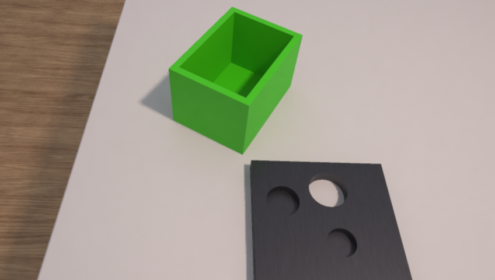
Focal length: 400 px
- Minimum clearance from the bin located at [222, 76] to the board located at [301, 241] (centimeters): 1.8 centimeters
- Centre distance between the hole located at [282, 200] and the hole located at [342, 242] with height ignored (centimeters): 6.8 centimeters
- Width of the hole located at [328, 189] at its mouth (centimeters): 4.0 centimeters
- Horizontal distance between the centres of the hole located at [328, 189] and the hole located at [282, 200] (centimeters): 5.0 centimeters
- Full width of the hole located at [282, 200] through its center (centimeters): 3.4 centimeters
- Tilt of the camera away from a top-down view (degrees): 38 deg
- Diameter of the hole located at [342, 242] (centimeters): 2.9 centimeters
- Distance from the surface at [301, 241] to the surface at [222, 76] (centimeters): 24.0 centimeters
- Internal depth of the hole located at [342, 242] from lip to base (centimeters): 0.8 centimeters
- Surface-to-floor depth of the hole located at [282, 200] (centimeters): 0.9 centimeters
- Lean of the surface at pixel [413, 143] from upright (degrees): 90 deg
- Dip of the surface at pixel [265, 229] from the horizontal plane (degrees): 0 deg
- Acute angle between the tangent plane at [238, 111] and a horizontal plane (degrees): 90 deg
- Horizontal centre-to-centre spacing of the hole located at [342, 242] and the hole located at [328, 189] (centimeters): 5.8 centimeters
